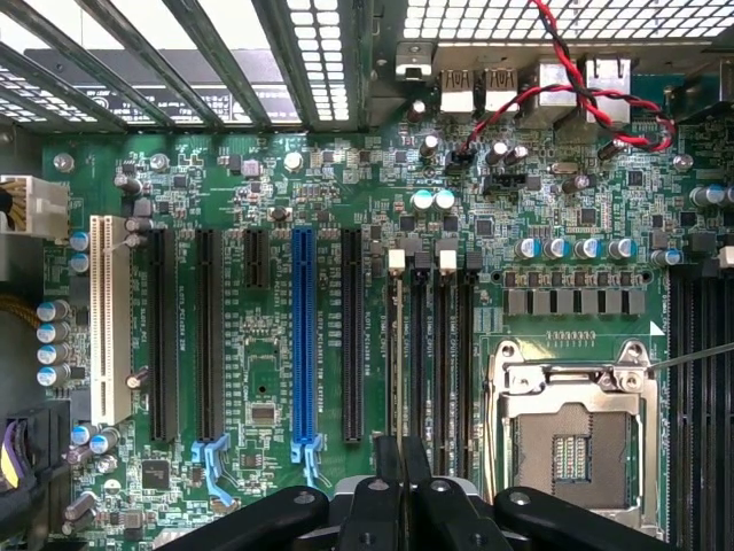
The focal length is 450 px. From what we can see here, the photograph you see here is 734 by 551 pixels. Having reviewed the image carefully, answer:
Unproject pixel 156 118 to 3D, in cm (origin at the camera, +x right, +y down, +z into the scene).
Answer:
(-8.6, -6.6, 18.4)

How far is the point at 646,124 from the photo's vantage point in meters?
0.197

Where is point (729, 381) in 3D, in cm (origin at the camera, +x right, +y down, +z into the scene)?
(15.9, 4.4, 19.5)

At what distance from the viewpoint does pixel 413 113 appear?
7.41 inches

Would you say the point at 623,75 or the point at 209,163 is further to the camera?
the point at 209,163

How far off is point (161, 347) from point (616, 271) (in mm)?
200

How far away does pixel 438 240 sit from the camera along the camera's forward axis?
7.77 inches

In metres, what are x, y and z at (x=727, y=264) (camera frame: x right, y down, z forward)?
(0.145, -0.006, 0.178)

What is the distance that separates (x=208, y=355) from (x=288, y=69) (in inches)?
4.74

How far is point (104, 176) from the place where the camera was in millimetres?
196

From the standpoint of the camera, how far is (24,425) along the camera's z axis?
0.172m

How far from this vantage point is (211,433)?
0.191 metres

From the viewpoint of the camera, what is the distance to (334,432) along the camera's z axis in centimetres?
19.7

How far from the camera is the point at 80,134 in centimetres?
19.5

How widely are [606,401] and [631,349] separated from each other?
0.026 meters

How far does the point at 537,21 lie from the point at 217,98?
0.428ft

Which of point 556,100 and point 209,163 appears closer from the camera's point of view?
point 556,100

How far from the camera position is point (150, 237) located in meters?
0.189

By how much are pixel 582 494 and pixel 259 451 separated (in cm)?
14.2

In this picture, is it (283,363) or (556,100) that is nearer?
(556,100)

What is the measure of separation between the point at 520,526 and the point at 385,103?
0.165 meters
